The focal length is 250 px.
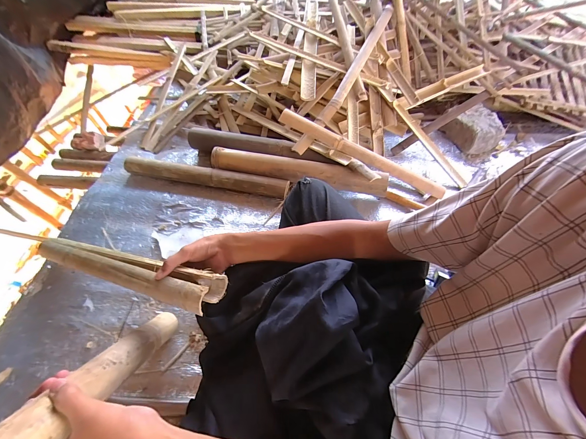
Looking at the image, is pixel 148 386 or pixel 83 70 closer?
pixel 148 386

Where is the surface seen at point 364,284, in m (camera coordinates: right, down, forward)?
(0.115, 0.104, 0.403)

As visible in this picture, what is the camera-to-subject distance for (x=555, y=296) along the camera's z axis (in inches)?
8.08

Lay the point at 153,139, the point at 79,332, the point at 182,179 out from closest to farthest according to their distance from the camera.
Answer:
the point at 79,332 → the point at 182,179 → the point at 153,139

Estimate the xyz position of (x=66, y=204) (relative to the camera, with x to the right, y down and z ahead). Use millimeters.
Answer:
(-1139, -73, 1263)

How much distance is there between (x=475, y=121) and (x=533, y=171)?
767mm

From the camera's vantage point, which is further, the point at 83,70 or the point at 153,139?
the point at 83,70

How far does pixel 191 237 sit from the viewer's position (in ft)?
2.218

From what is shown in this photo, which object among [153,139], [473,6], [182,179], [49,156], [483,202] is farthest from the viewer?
[49,156]

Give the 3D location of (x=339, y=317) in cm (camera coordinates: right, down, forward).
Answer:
(6.1, 12.6, 32.5)

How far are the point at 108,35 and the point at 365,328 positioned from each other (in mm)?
1649

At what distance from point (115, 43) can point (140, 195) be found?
3.069 ft

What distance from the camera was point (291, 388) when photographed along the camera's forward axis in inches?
12.74

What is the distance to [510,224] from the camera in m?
0.256

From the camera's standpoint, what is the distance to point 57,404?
26.7 cm

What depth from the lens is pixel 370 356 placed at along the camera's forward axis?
1.131 feet

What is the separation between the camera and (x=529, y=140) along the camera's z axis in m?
0.884

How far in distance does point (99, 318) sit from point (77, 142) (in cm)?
69.1

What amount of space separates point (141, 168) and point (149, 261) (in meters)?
0.428

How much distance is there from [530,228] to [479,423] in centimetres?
19.0

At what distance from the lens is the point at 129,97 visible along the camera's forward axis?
66.80 inches

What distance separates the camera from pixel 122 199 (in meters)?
0.737

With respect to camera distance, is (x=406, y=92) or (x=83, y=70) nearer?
(x=406, y=92)
